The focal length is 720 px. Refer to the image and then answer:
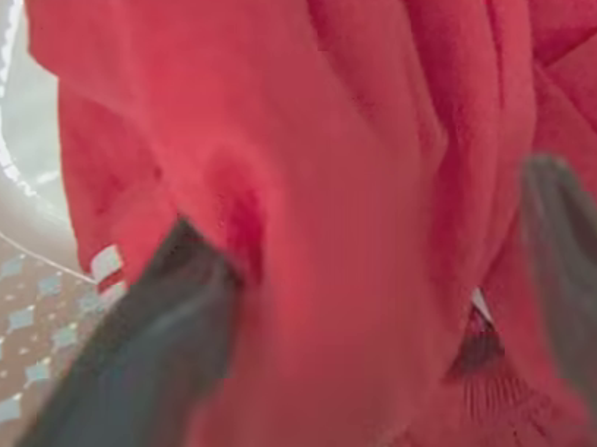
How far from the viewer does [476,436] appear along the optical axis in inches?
7.54

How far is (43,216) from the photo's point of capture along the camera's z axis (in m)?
0.239

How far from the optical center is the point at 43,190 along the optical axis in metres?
0.239

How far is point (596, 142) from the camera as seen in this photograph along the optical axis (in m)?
0.176

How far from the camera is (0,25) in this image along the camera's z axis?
0.225 metres

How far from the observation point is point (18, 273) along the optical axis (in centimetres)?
22.2

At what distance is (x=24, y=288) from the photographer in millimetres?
220
